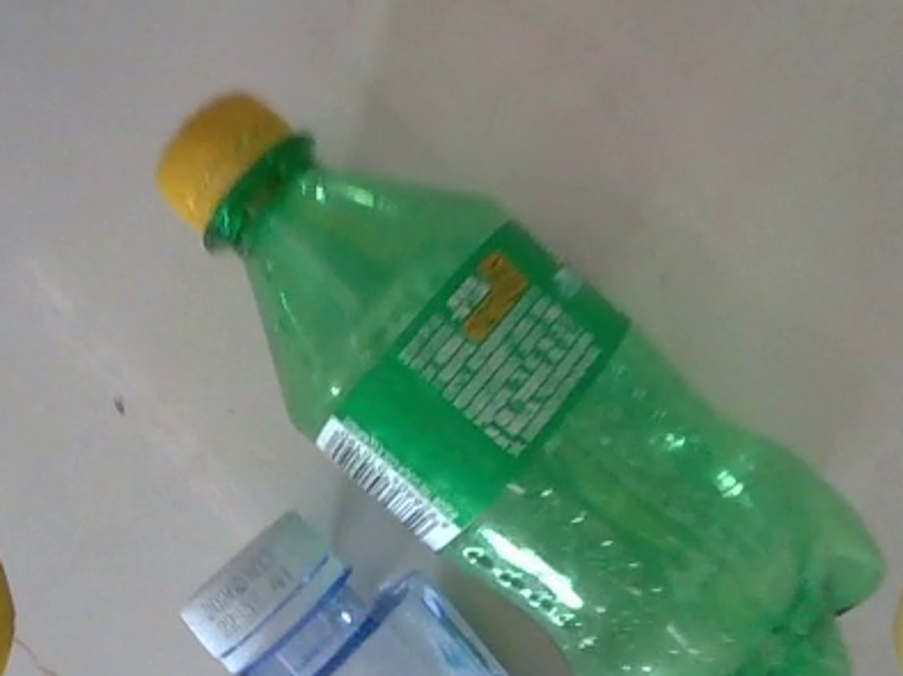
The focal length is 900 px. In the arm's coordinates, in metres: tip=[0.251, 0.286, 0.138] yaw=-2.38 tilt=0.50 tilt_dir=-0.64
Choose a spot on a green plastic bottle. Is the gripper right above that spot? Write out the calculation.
Green plastic bottle: pixel (475, 383)
Spot straight below the gripper: (486, 473)
Gap right in the picture ≈ -0.002 m
Gap up in the picture ≈ 0.016 m
Picture right, in the arm's axes = (cos(yaw), sin(yaw)) = (cos(-2.38), sin(-2.38)) = (-0.724, -0.690)
Picture up, in the arm's axes = (-sin(yaw), cos(yaw)) = (0.690, -0.724)
Move = gap right × picture right + gap up × picture up = -0.002 × (-0.724, -0.690) + 0.016 × (0.690, -0.724) = (0.012, -0.010) m
Target = tip + move = (0.251, 0.286) + (0.012, -0.010) = (0.263, 0.276) m
Distance to move = √(0.012² + (-0.010)²) = 0.016 m
Lined up (within 0.02 m)? 0.016 < 0.02, so yes
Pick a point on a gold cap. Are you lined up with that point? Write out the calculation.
Gold cap: pixel (234, 129)
Spot straight below the gripper: (486, 473)
Gap right in the picture ≈ -0.050 m
Gap up in the picture ≈ 0.063 m
Picture right, in the arm's axes = (cos(yaw), sin(yaw)) = (cos(-2.38), sin(-2.38)) = (-0.724, -0.690)
Picture up, in the arm's axes = (-sin(yaw), cos(yaw)) = (0.690, -0.724)
Move = gap right × picture right + gap up × picture up = -0.050 × (-0.724, -0.690) + 0.063 × (0.690, -0.724) = (0.080, -0.011) m
Target = tip + move = (0.251, 0.286) + (0.080, -0.011) = (0.331, 0.275) m
Distance to move = √(0.080² + (-0.011)²) = 0.081 m
Lined up (within 0.02 m)? 0.081 ≥ 0.02, so no
